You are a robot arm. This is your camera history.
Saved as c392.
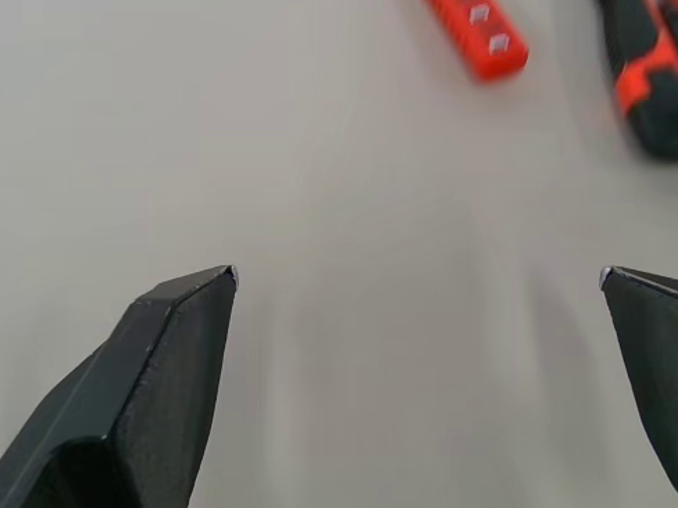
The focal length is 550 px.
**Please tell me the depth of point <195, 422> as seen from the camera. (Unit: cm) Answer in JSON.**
{"result_cm": 8.2}

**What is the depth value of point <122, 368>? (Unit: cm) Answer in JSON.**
{"result_cm": 6.6}

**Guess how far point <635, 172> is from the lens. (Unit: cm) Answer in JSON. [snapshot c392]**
{"result_cm": 16.2}

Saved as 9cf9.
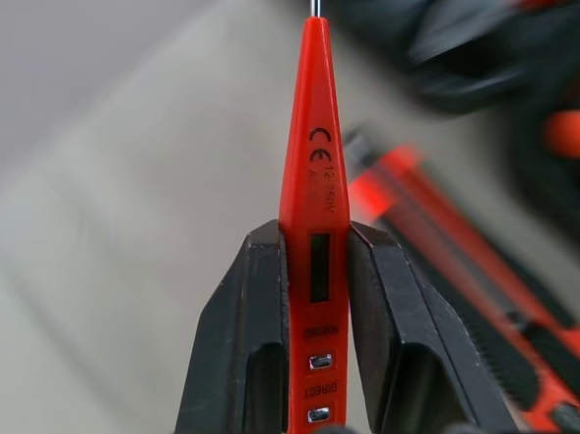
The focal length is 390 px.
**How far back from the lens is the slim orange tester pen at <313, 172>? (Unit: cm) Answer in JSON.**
{"result_cm": 8.6}

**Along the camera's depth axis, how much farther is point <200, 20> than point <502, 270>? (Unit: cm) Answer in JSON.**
{"result_cm": 3.0}

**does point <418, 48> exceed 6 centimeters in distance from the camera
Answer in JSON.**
{"result": true}

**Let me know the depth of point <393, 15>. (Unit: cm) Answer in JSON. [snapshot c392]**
{"result_cm": 19.0}

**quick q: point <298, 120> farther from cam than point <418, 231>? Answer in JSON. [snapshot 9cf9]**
{"result": false}

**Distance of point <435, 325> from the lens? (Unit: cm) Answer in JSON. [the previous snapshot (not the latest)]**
{"result_cm": 14.9}

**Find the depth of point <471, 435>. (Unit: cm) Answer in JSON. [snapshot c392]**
{"result_cm": 13.7}

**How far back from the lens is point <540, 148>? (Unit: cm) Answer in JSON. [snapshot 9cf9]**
{"result_cm": 14.7}

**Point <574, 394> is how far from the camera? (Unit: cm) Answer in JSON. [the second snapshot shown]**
{"result_cm": 13.5}

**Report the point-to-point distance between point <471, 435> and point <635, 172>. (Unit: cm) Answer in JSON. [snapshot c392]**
{"result_cm": 9.5}

